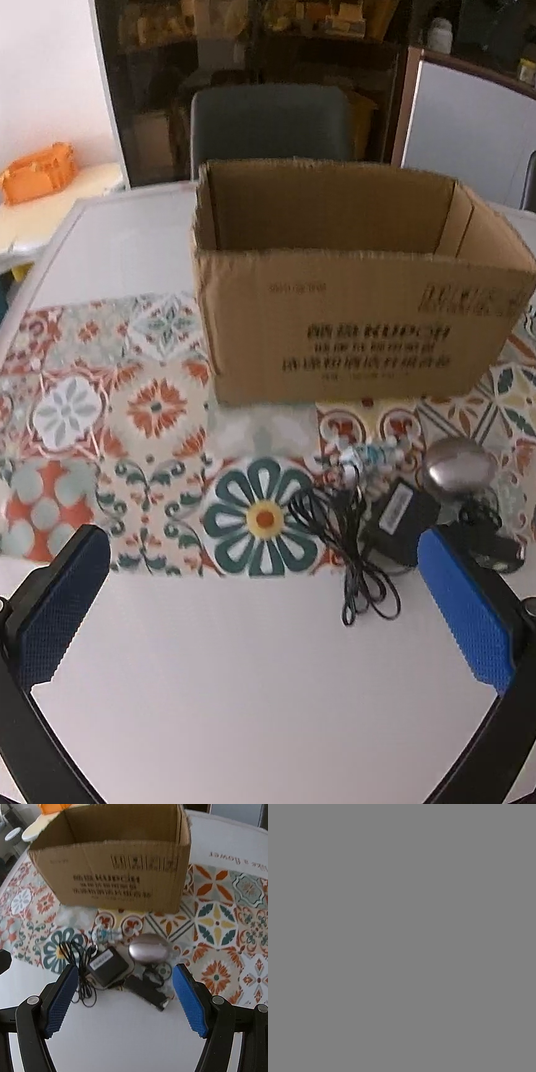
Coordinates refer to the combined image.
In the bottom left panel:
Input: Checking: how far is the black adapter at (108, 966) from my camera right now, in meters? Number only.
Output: 0.240
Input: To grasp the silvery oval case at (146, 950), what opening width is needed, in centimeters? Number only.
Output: 6.6
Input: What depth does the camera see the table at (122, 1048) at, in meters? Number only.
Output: 0.204
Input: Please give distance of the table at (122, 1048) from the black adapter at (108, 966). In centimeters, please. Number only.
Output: 13.5
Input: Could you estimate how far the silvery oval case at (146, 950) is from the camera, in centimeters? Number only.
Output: 24.5
